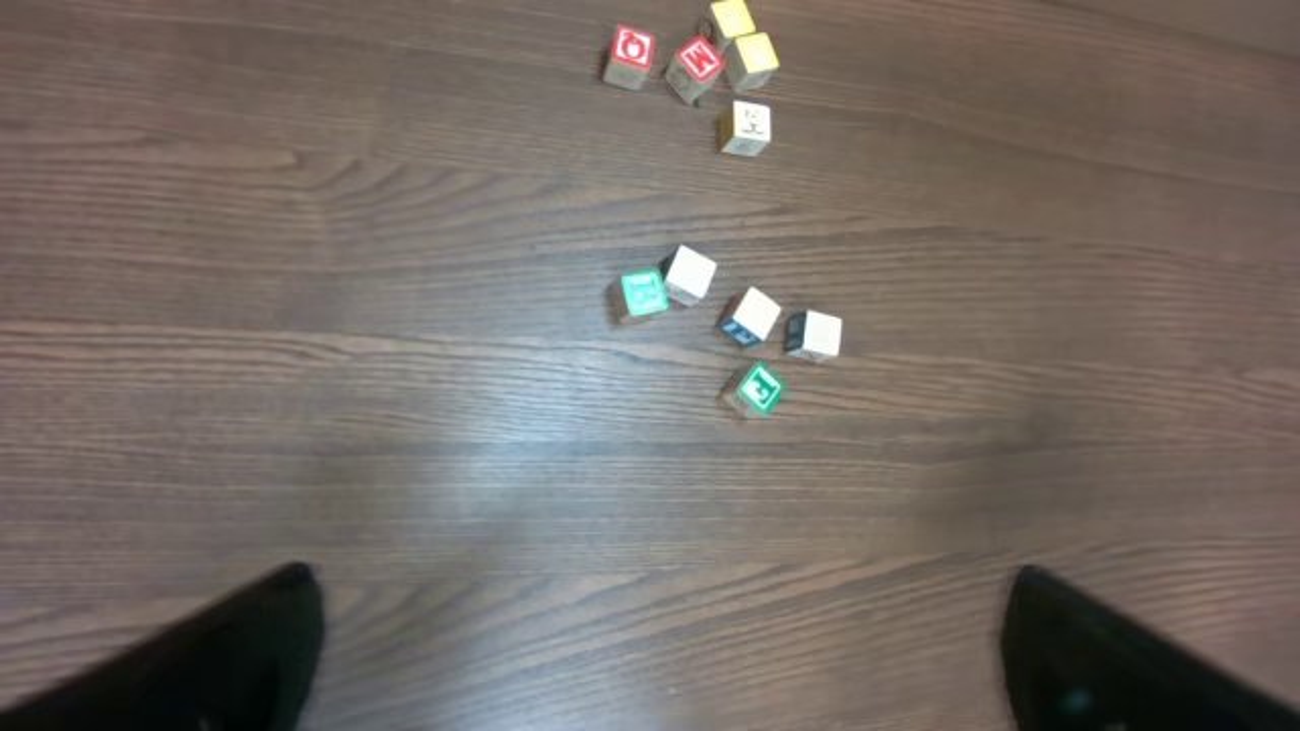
Operator: Cropping in from just one edge, from which edge, top or bottom, would the white block at 742,124 survive longer than the whitish block at 687,267?
a: bottom b: top
Robot: a
Operator: If a printer prints this photo starting from its top edge, which of the green block at 642,283 or the white block at 742,124 gets printed first?
a: the white block b: the green block
Robot: a
